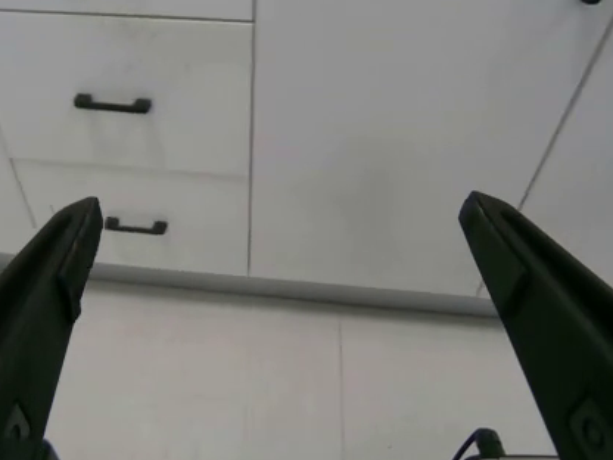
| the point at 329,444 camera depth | 74.3 centimeters |
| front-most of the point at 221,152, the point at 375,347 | The point at 221,152 |
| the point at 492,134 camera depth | 68.0 centimeters |
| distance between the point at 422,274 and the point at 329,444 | 31.4 centimeters |
